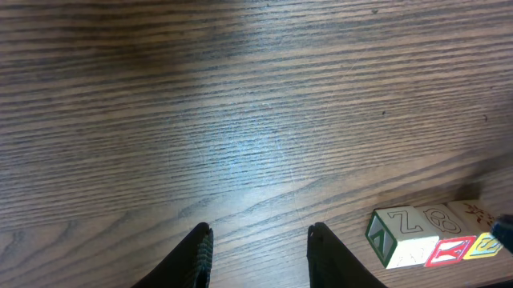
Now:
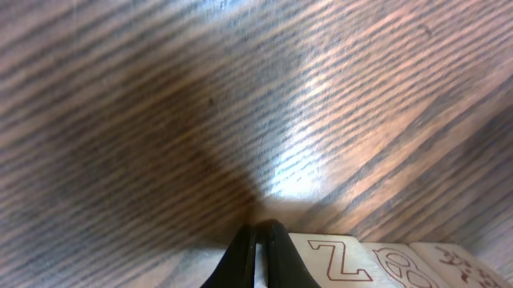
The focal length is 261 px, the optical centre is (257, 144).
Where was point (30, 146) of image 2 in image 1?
[298, 98]
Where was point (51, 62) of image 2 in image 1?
[337, 66]
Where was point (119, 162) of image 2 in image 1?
[326, 122]
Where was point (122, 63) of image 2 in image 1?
[362, 79]
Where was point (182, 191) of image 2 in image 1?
[340, 148]
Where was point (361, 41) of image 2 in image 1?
[457, 111]
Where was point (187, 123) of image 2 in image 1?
[366, 117]
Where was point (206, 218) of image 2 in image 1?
[339, 166]
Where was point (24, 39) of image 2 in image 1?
[335, 52]
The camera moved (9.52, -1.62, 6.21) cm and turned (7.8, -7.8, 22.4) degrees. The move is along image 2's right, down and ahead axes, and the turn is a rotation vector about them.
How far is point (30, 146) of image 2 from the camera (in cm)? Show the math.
In image 1: (298, 98)
Lens distortion: small
With the camera's turn undone = (298, 98) rotated by (-7.8, 7.8, -22.4) degrees = (319, 113)
Shift in x = 319 - 30 = 289 px
Pixels from centre = 319 - 257 = 62 px
Depth = (focal length × move right - pixels from centre × move ahead) / shift = (261 × 9.52 - 62 × 6.21) / 289 = (2484.72 - 385.02) / 289 = 2099.7 / 289 = 7.3 cm
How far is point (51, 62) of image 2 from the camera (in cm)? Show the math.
In image 1: (337, 66)
Lens distortion: small
With the camera's turn undone = (337, 66) rotated by (-7.8, 7.8, -22.4) degrees = (343, 69)
Shift in x = 343 - 51 = 292 px
Pixels from centre = 343 - 257 = 86 px
Depth = (focal length × move right - pixels from centre × move ahead) / shift = (261 × 9.52 - 86 × 6.21) / 292 = (2484.72 - 534.06) / 292 = 1950.66 / 292 = 6.7 cm
